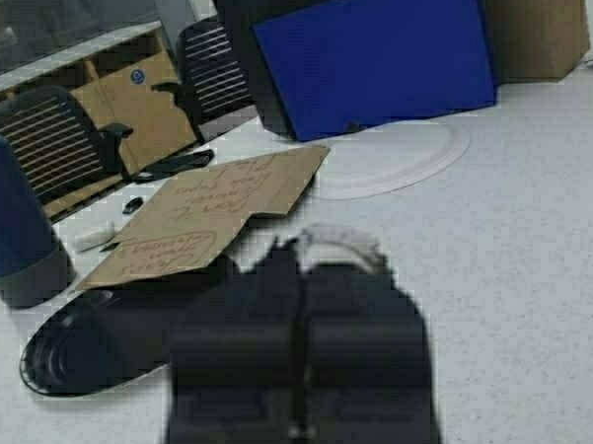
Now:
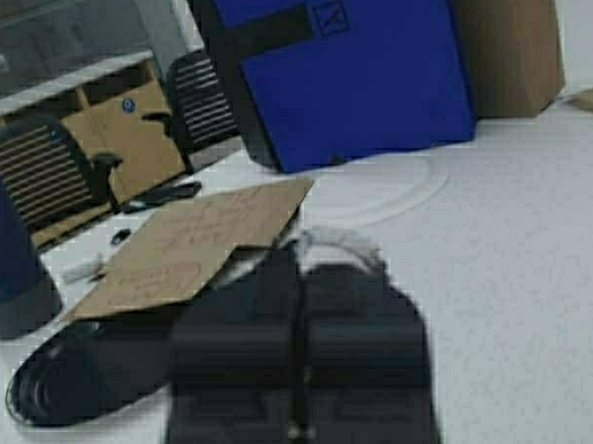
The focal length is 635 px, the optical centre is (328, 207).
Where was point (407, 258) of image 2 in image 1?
[427, 226]
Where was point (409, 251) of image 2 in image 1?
[430, 219]
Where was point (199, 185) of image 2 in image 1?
[213, 154]
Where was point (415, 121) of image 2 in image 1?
[434, 88]
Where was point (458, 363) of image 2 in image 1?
[483, 334]
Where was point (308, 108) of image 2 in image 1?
[324, 74]
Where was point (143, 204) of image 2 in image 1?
[158, 173]
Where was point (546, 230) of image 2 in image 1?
[572, 198]
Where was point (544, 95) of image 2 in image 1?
[567, 61]
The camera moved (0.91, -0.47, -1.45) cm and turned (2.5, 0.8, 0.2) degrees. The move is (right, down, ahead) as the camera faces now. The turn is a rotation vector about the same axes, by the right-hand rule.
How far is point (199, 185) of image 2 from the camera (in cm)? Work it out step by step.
Match in image 1: (213, 154)
Lens distortion: small
Without the rotation = (213, 154) rotated by (-2.5, -0.8, -0.2) degrees = (204, 182)
Disparity in x = 204 − 199 = 5 px, too small to triangulate
Depth by eye ≈ 100.5 cm
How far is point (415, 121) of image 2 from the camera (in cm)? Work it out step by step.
Match in image 1: (434, 88)
Lens distortion: small
Without the rotation = (434, 88) rotated by (-2.5, -0.8, -0.2) degrees = (424, 116)
Disparity in x = 424 − 415 = 9 px, too small to triangulate
Depth by eye ≈ 83.8 cm
